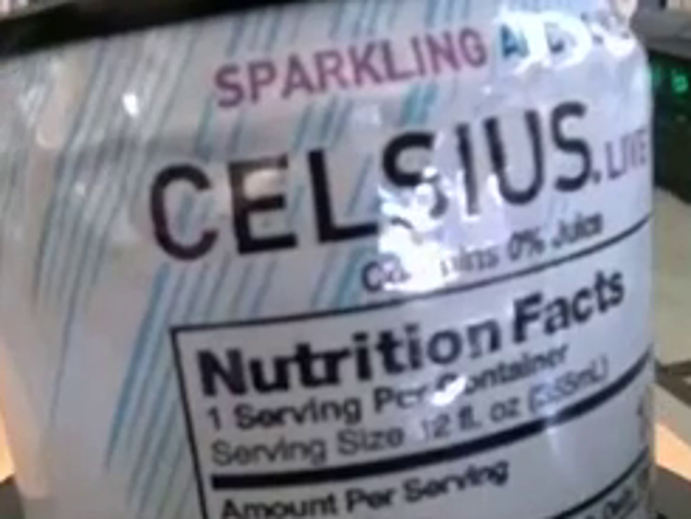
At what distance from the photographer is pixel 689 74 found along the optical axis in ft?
11.072

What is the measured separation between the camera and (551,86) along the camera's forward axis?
0.068m

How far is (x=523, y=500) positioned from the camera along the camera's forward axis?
0.068m

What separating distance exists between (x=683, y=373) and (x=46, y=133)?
95.10 inches

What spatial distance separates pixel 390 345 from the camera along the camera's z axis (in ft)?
0.208

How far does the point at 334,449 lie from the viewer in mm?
64

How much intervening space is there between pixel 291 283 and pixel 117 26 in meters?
0.021

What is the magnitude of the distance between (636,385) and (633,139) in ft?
0.063

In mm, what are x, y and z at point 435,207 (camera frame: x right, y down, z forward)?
(6, -3, 64)

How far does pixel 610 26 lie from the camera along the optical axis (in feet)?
0.244

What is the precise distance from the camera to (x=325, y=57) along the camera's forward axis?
0.062 m

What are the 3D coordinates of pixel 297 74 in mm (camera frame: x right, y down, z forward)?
(-3, -12, 62)

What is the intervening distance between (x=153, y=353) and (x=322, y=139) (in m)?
0.019

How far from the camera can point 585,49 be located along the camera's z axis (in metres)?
0.070

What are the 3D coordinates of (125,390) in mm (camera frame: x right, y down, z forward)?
(-16, 9, 64)

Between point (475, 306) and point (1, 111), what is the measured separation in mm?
37

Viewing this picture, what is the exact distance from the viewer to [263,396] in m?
0.063
